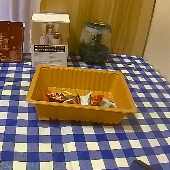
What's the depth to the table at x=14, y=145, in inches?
~18 inches
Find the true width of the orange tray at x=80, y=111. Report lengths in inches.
~11 inches
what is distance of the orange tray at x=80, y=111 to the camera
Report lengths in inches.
~21 inches
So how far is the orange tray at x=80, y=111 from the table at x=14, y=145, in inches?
~7 inches
